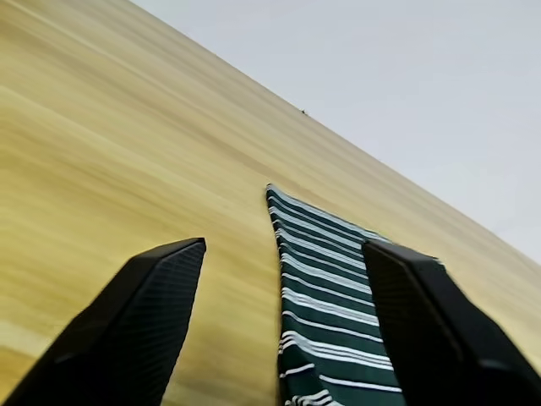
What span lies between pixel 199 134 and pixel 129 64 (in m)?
0.156

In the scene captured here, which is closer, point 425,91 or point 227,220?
point 227,220

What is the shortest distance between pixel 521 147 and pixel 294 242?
763 millimetres

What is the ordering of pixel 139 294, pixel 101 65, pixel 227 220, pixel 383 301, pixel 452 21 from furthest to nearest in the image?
pixel 452 21, pixel 101 65, pixel 227 220, pixel 383 301, pixel 139 294

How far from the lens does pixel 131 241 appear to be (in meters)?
0.168

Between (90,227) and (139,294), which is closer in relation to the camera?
(139,294)

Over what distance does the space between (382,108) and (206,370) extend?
0.692m

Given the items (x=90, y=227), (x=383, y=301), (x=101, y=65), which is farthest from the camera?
(x=101, y=65)

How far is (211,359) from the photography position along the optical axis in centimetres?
14.2

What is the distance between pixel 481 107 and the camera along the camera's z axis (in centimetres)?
61.6

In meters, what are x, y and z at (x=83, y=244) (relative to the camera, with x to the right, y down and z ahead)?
(-0.113, 0.014, 0.151)

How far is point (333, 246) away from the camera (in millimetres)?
280

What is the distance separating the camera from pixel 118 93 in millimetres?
288

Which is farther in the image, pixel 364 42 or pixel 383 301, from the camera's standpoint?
pixel 364 42

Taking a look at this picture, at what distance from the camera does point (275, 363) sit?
0.159 meters

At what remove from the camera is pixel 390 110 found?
64.2 cm

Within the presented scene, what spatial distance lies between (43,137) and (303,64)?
1.868ft

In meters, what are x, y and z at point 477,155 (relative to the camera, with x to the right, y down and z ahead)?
(0.531, -0.171, 0.674)

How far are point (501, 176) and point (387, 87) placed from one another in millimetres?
405

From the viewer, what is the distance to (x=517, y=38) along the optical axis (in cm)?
53.5

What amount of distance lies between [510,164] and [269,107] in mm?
651

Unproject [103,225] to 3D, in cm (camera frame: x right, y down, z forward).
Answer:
(-11.1, 0.3, 16.6)

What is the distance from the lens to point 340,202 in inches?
15.86
